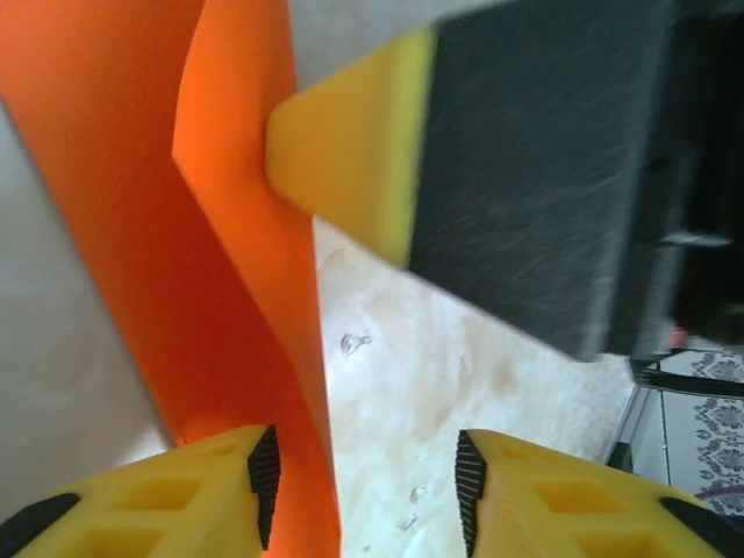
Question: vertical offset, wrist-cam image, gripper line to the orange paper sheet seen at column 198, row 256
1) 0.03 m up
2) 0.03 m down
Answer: 1)

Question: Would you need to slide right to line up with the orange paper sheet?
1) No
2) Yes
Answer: 1)

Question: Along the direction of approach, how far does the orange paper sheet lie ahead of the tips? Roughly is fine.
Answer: 0.03 m

